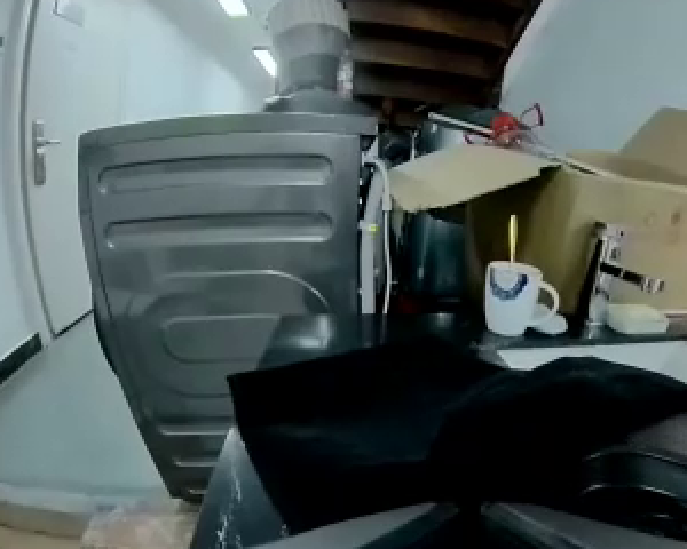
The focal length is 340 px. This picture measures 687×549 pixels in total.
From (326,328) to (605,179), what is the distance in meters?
0.48

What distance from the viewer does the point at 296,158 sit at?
598 mm

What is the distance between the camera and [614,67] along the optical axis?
1076 millimetres

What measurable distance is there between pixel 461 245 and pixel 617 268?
1126 millimetres

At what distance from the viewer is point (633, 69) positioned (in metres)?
0.97

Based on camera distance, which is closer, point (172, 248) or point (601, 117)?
point (172, 248)

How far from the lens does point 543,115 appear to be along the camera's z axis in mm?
1673

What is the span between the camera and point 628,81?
1.00 meters

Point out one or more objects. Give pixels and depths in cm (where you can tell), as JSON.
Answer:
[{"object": "black bag", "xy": [356, 422]}, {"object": "cardboard box", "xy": [665, 216], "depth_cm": 43.5}, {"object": "mug", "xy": [516, 296], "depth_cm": 41.1}, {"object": "grey appliance", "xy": [218, 275], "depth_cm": 65.1}]

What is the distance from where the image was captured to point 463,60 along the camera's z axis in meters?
2.02

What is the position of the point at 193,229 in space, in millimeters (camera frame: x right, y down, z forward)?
(-260, -79, 632)

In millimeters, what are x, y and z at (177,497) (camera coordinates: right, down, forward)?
(-471, 540, 816)

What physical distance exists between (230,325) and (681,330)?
862 millimetres

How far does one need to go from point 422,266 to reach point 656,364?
117.3cm

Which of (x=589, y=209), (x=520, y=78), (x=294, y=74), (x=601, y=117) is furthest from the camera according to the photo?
(x=520, y=78)

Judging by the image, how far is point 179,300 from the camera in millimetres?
666

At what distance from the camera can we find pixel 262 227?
62.9 centimetres

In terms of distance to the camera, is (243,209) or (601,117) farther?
(601,117)
